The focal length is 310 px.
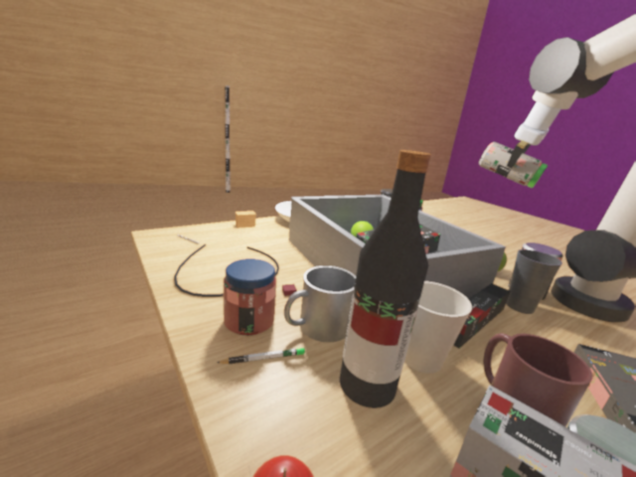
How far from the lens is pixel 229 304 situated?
0.464 meters

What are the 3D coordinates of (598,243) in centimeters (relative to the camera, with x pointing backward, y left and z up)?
(-61.3, -55.0, -1.1)

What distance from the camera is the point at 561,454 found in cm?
26.7

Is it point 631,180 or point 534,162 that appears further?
point 534,162

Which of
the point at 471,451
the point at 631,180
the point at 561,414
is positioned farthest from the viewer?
the point at 631,180

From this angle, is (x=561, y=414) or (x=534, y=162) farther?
(x=534, y=162)

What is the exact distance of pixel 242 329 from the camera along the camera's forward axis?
47.0 cm

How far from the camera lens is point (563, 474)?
0.251m

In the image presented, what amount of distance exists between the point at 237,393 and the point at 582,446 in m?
0.350

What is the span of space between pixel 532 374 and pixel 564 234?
114.3 centimetres

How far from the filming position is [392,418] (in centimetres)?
37.2

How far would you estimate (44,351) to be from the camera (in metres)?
1.179

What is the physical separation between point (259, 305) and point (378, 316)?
0.644 feet

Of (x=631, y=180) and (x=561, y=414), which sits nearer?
(x=561, y=414)

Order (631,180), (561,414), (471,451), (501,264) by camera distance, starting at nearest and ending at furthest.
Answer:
(471,451) < (561,414) < (631,180) < (501,264)

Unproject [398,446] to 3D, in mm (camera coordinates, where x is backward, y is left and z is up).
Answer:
(-341, -88, -227)

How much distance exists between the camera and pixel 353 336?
0.368 metres

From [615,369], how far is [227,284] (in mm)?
573

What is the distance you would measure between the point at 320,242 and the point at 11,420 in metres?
1.081

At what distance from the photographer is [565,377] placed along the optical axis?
0.349 m

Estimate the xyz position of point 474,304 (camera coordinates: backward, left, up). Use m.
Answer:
(-0.548, -0.274, -0.116)

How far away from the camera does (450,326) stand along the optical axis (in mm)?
404

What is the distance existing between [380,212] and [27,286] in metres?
1.758
